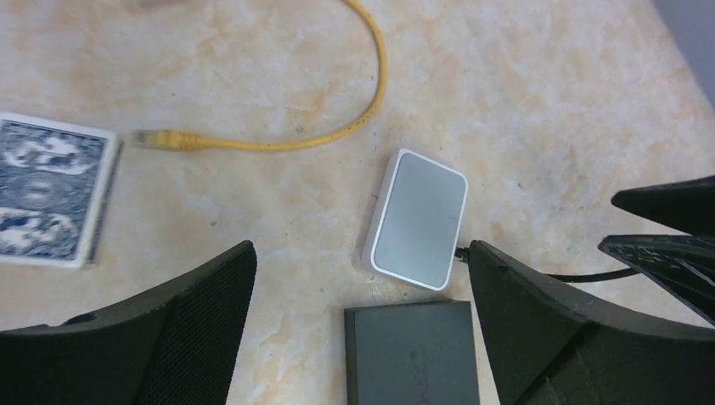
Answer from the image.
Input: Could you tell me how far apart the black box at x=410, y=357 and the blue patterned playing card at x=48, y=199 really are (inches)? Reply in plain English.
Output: I'd say 10.2 inches.
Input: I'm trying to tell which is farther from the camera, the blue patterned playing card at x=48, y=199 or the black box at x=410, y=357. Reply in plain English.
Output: The black box is further.
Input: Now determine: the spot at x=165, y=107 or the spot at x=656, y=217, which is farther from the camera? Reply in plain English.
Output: It would be the spot at x=165, y=107.
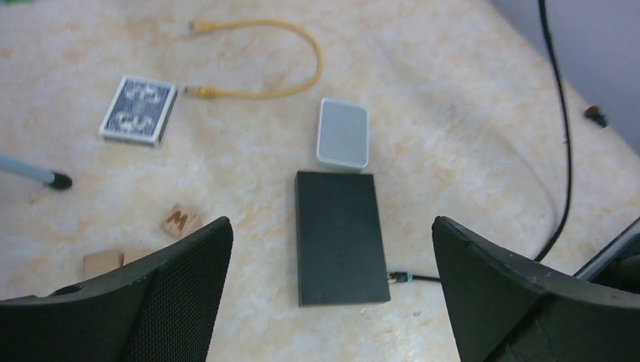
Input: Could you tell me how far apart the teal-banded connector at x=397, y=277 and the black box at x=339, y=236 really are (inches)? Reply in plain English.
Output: I'd say 3.3 inches.
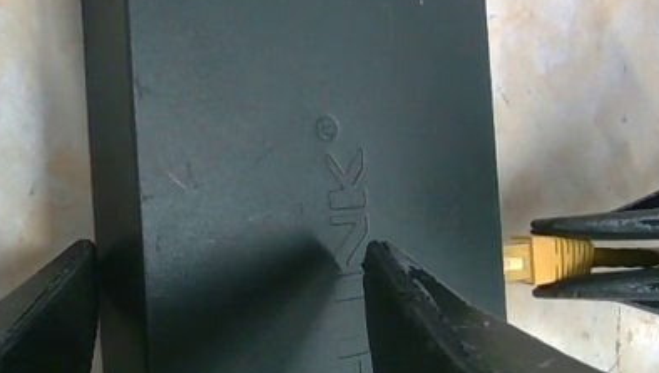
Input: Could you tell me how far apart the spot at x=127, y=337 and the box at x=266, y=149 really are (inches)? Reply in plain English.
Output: I'd say 1.8 inches.
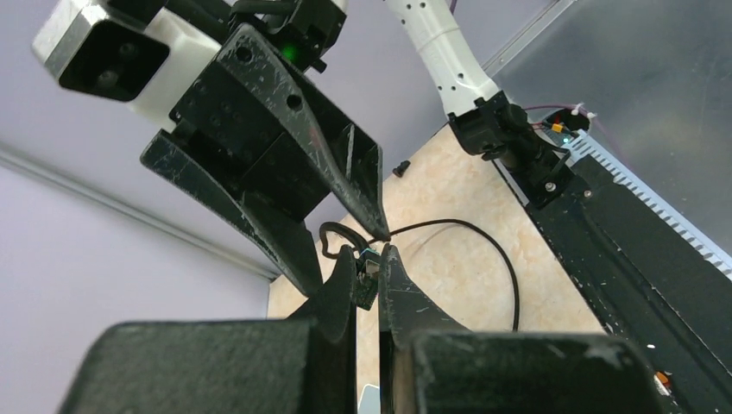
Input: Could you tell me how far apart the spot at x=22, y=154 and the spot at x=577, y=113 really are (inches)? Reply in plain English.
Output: I'd say 43.6 inches.
